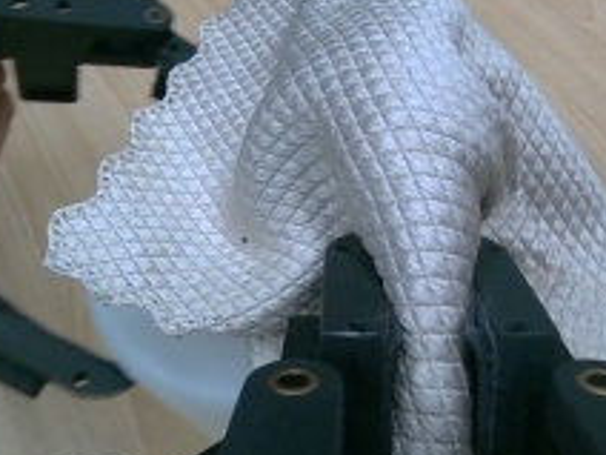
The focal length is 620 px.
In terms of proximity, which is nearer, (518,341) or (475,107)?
(518,341)

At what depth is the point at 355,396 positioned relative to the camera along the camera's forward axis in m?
0.078

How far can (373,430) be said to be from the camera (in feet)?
0.257

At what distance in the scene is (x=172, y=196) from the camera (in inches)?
5.23

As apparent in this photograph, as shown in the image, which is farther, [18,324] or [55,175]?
[55,175]

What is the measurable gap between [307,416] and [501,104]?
69mm

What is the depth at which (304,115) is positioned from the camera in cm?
10.0

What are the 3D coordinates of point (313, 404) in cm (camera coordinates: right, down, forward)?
(0.1, 1.9, 6.7)

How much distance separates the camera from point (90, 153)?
32.4cm

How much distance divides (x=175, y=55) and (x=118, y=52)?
15mm

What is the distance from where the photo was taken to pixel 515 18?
323 millimetres

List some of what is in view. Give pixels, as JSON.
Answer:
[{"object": "cup", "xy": [181, 379]}]

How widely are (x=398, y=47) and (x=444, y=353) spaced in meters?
0.047

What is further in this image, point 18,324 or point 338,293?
point 18,324

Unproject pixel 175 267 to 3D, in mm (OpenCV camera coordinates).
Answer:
(-24, 8, 123)

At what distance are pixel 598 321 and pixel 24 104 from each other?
0.323m

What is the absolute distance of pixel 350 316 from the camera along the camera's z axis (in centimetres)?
8.1

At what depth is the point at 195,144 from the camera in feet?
0.451
